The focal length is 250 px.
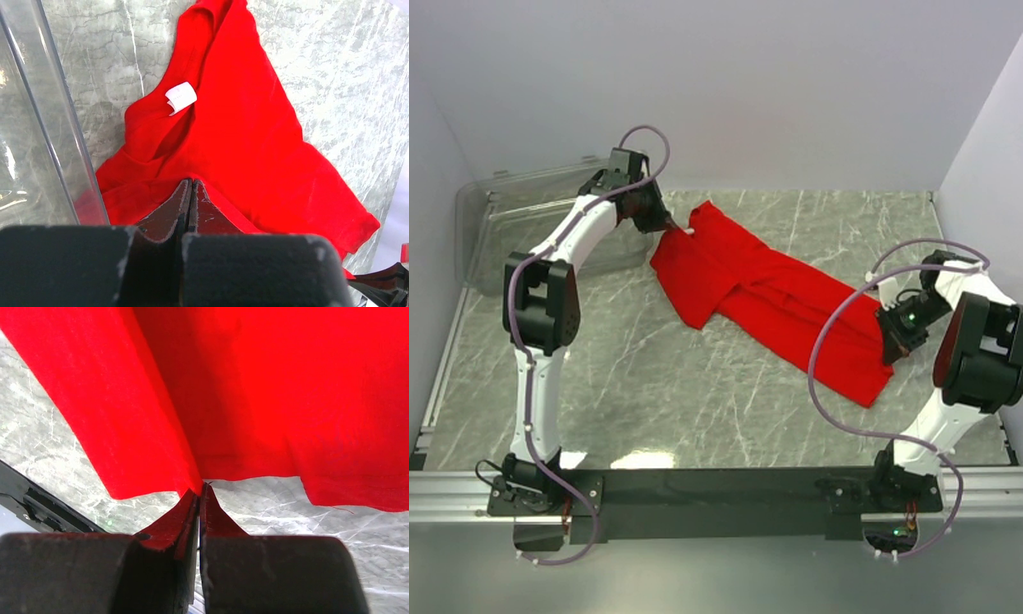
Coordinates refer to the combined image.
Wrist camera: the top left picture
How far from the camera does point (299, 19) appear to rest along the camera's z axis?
11.35 inches

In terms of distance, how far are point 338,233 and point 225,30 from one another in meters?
0.436

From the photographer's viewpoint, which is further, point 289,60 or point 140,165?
point 289,60

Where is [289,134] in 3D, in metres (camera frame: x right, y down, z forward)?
(0.109, -0.027, 0.316)

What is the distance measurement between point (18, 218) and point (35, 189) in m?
0.026

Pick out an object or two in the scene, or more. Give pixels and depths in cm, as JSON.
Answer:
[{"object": "t-shirt", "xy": [268, 140], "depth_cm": 29.9}]

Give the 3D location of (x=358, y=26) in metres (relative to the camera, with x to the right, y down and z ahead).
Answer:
(0.221, -0.183, 0.352)

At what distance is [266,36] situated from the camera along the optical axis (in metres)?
0.269

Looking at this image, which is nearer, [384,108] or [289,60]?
[289,60]

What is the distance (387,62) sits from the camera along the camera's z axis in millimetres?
423

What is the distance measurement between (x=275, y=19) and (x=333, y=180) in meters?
0.272

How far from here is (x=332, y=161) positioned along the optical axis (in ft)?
1.353

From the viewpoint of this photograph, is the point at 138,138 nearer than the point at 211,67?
Yes

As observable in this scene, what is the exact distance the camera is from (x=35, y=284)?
0.029 meters

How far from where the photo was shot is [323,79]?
1.123 feet

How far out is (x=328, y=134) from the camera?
0.385 m

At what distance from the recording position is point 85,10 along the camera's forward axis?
6.93 inches

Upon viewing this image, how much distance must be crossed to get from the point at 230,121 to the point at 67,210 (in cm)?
17.1
